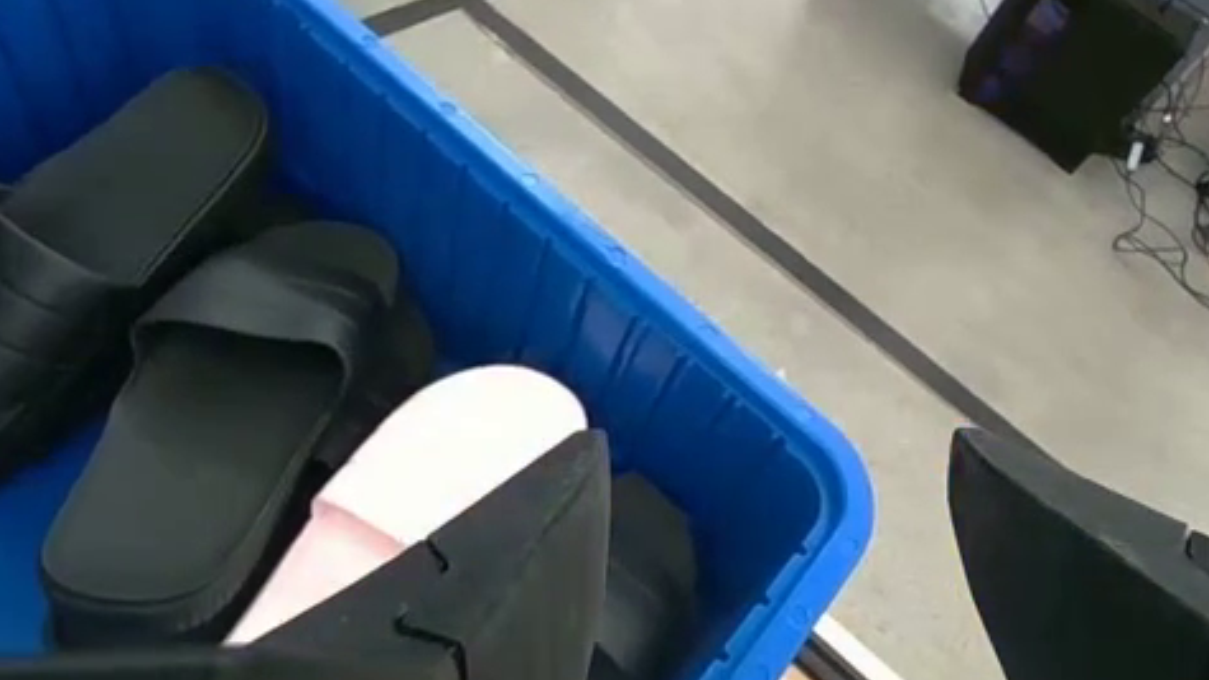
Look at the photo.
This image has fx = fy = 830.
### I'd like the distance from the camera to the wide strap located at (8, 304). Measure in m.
0.410 m

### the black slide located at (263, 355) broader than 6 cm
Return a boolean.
true

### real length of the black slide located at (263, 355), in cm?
25.6 cm

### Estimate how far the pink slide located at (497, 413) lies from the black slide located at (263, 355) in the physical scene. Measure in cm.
12.8 cm

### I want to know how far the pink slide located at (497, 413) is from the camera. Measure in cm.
45.4 cm

